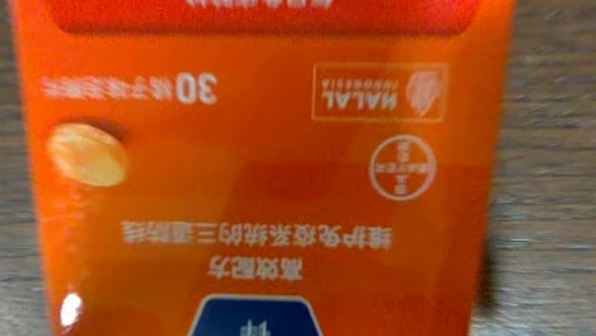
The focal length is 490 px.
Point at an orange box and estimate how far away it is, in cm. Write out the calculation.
Location: (262, 91)
Opposite edges: (40, 223), (483, 223)
Span in the image = 483 - 40 = 443 px
Physical span ≈ 6.4 cm
Depth = focal length · physical span / span in the image = 490 · 6.4 / 443 = 7.1 cm
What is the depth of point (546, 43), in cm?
9.9
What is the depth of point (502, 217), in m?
0.108
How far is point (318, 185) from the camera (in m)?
0.068
